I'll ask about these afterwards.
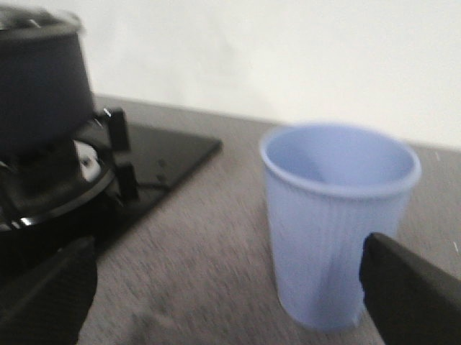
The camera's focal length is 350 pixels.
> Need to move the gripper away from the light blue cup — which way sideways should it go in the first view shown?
Left
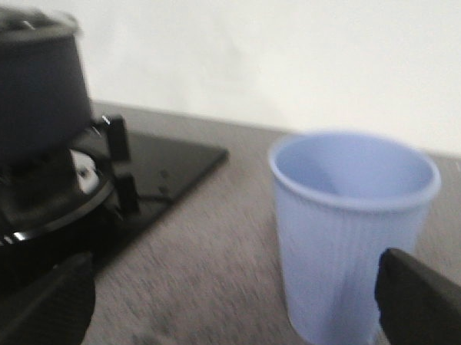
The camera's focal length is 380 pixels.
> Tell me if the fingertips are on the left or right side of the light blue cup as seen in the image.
Left
